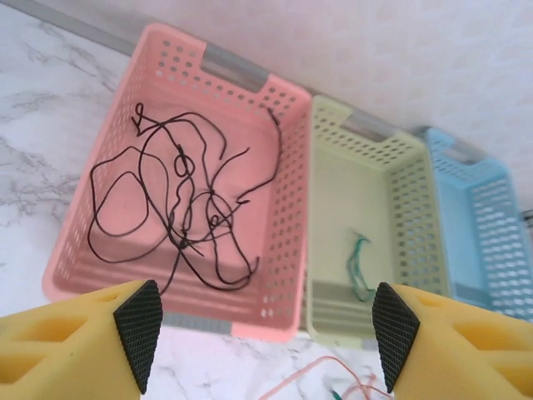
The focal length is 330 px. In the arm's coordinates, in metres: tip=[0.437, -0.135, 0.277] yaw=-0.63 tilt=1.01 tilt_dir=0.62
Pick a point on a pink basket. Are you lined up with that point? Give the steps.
Pink basket: at (275, 275)
Where the gripper would land if lowered straight down: (145, 329)
Gap right in the image ~ 0.122 m
Gap up in the image ~ 0.059 m
Image right, in the arm's axes = (cos(yaw), sin(yaw)) = (cos(-0.63), sin(-0.63)) = (0.808, -0.589)
Image up, in the arm's axes = (-sin(yaw), cos(yaw)) = (0.589, 0.808)
Move = gap right * image right + gap up * image up = 0.122 * (0.808, -0.589) + 0.059 * (0.589, 0.808) = (0.133, -0.024) m
New position = tip + move = (0.437, -0.135) + (0.133, -0.024) = (0.570, -0.159) m
Distance to move = sqrt(0.133**2 + (-0.024)**2) = 0.135 m
Lined up (within 0.02 m)? 0.135 >= 0.02, so no
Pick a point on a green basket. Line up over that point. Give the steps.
Green basket: at (408, 208)
Where the gripper would land if lowered straight down: (145, 329)
Gap right in the image ~ 0.341 m
Gap up in the image ~ 0.177 m
Image right, in the arm's axes = (cos(yaw), sin(yaw)) = (cos(-0.63), sin(-0.63)) = (0.808, -0.589)
Image up, in the arm's axes = (-sin(yaw), cos(yaw)) = (0.589, 0.808)
Move = gap right * image right + gap up * image up = 0.341 * (0.808, -0.589) + 0.177 * (0.589, 0.808) = (0.380, -0.058) m
New position = tip + move = (0.437, -0.135) + (0.380, -0.058) = (0.817, -0.193) m
Distance to move = sqrt(0.380**2 + (-0.058)**2) = 0.384 m
Lined up to begin with (within 0.02 m)? 0.384 >= 0.02, so no
